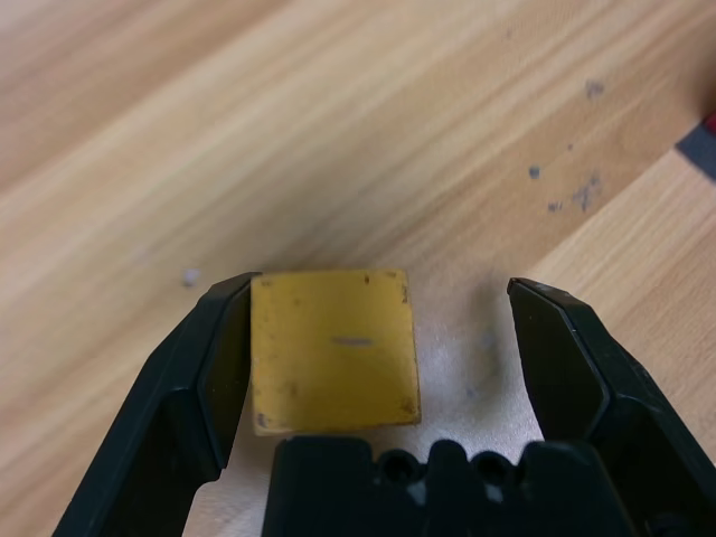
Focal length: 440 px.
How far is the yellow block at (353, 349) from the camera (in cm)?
9.7
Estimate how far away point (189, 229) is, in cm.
14.9
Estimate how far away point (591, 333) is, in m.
0.088
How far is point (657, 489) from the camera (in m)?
0.068
